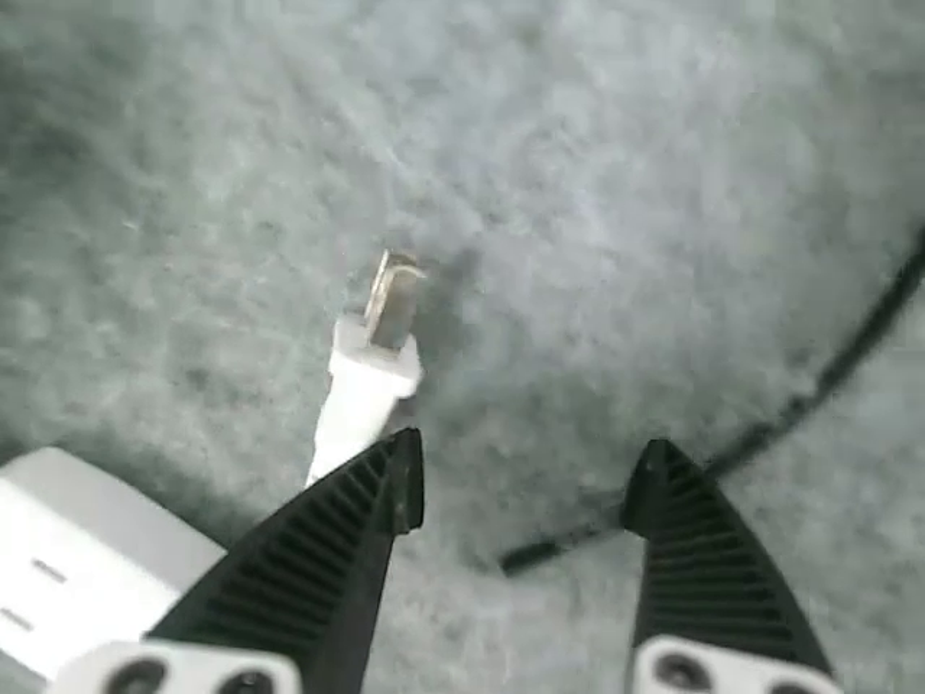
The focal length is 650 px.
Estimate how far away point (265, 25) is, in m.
0.111
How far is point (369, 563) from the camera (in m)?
0.100
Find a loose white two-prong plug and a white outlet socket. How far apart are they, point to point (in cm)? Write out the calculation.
Loose white two-prong plug: at (375, 363), depth ≈ 11.6 cm
White outlet socket: at (64, 557), depth ≈ 11.3 cm
Offset in the image plane ≈ 6.3 cm
Depth offset = 11.6 − 11.3 = 0.3 cm
Distance = √(offset in the image plane² + depth offset²) = √(6.3² + 0.3²) = 6.3 cm
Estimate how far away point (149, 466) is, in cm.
12.8
